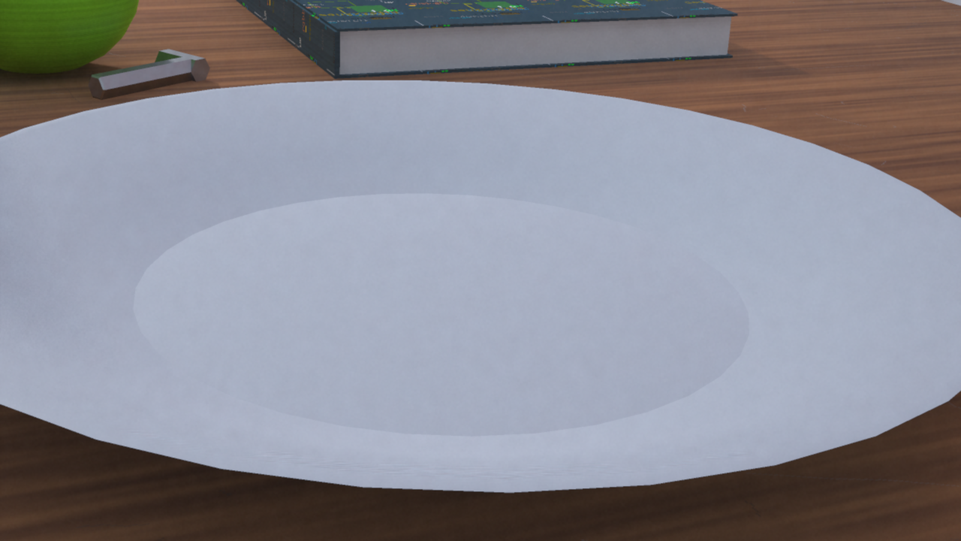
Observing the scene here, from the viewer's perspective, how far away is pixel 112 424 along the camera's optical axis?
0.207 m

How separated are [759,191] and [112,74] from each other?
0.225m

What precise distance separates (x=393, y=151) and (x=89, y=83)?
0.132m

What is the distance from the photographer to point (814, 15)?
657 mm

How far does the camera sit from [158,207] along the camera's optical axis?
0.335 meters

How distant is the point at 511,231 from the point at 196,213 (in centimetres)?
7.8

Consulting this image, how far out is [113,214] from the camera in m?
0.325

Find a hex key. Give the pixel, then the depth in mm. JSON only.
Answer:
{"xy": [149, 75], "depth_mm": 466}

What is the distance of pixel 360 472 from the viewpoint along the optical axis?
196 mm

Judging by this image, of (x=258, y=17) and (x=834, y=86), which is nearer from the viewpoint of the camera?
(x=834, y=86)

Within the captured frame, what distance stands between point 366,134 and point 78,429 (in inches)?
7.68

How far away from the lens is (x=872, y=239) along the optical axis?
315mm

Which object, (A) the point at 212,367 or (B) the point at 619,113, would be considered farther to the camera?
(B) the point at 619,113

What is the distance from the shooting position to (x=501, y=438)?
24.1cm

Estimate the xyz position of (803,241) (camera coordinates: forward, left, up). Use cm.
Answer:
(32.6, -7.7, 0.7)

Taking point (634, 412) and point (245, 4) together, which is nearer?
point (634, 412)

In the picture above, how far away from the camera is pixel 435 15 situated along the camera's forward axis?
521 millimetres

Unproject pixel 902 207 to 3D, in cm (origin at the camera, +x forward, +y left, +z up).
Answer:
(32.3, -10.0, 1.5)
